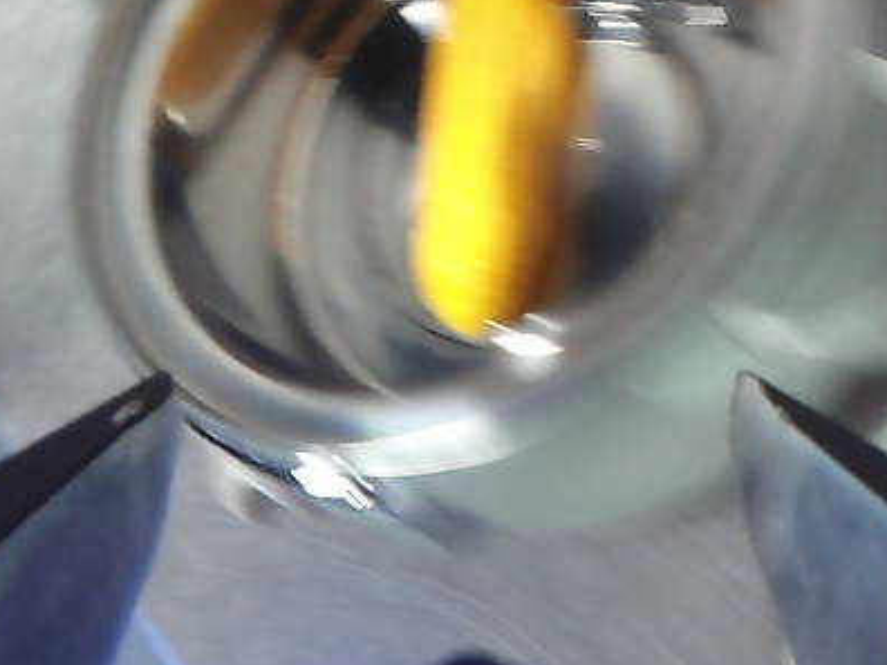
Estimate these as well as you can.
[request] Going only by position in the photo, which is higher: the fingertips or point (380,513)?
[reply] The fingertips
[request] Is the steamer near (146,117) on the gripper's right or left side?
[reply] Left
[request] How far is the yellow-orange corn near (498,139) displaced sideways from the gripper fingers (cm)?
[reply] 1.3 cm right
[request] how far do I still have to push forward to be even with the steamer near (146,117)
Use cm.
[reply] 19.7 cm
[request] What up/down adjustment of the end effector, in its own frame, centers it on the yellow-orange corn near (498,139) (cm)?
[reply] 2.2 cm down
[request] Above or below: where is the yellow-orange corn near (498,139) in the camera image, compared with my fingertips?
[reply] Above
